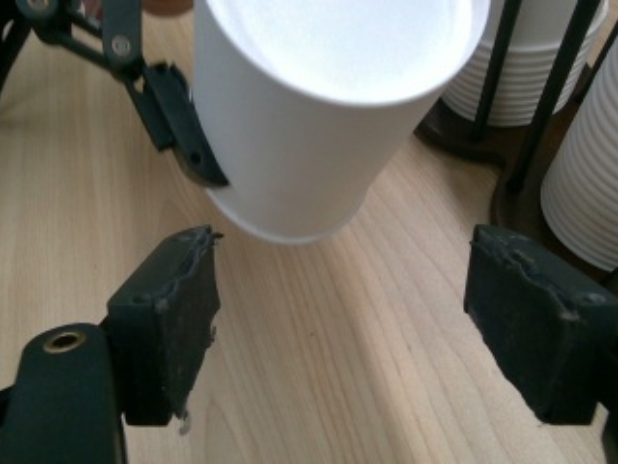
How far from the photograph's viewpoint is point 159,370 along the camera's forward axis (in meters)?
0.067

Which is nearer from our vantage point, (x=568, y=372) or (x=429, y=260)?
(x=568, y=372)

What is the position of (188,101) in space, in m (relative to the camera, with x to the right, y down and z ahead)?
(-0.037, -0.040, 0.128)

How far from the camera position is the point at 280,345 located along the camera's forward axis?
7.99 inches

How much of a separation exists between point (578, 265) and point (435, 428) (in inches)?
3.79

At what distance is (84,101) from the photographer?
0.332 meters

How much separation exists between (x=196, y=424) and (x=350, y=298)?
0.092 m

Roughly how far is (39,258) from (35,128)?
127mm

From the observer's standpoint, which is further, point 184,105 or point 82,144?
point 82,144

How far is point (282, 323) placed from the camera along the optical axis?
0.685 ft

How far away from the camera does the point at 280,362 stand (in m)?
0.199

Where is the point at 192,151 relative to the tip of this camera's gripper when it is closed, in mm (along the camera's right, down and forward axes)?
(-44, -31, 15)

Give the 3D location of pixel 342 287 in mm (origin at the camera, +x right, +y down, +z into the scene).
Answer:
(17, 28, 213)

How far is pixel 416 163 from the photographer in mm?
246

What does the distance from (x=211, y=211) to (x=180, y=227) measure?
0.067ft

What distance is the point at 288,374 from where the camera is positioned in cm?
19.5

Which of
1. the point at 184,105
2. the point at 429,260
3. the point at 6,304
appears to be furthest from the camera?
the point at 6,304

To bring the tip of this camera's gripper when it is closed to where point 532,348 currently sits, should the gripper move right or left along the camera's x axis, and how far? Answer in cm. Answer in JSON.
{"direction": "right", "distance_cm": 3.1}

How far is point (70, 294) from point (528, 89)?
27.2 centimetres

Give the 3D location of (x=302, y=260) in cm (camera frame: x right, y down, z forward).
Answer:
(-0.4, 1.5, 22.5)

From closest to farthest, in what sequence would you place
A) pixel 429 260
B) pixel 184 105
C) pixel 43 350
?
pixel 43 350
pixel 184 105
pixel 429 260

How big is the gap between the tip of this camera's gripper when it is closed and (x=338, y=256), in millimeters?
111

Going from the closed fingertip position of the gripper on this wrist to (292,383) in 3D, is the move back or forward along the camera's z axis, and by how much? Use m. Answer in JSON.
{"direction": "forward", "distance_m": 0.080}

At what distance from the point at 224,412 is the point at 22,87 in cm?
33.7

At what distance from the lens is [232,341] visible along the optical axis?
0.208m

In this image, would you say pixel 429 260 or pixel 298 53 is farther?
pixel 429 260

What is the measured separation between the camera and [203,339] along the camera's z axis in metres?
0.084
